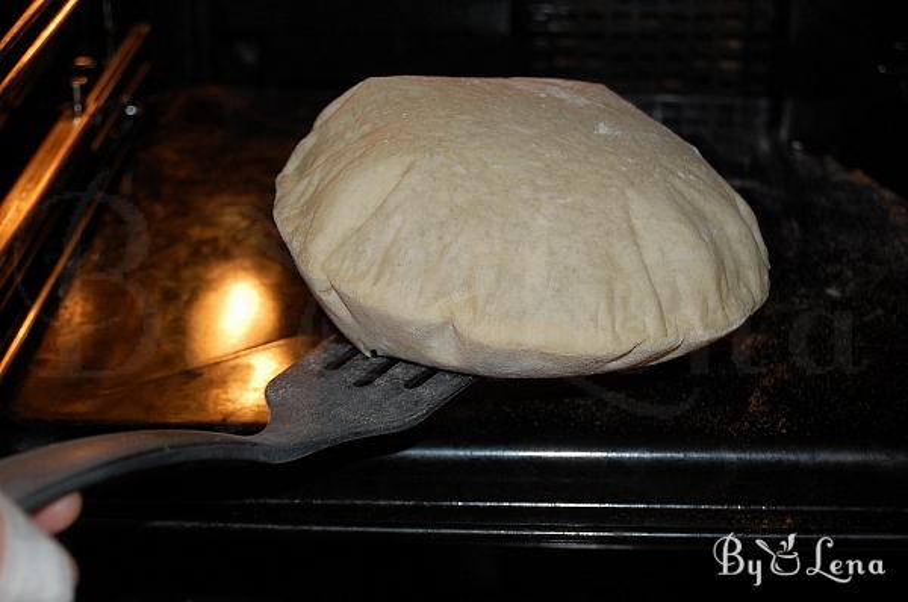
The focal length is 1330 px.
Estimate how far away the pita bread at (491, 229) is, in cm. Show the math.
Opposite edges: (273, 220), (758, 223)
True span ≈ 16.1 cm
Span in pixels = √((758 − 273)² + (223 − 220)²) = 485 px
Distance = focal length × true span ÷ span in pixels = 1330 × 16.1 ÷ 485 = 44.2 cm
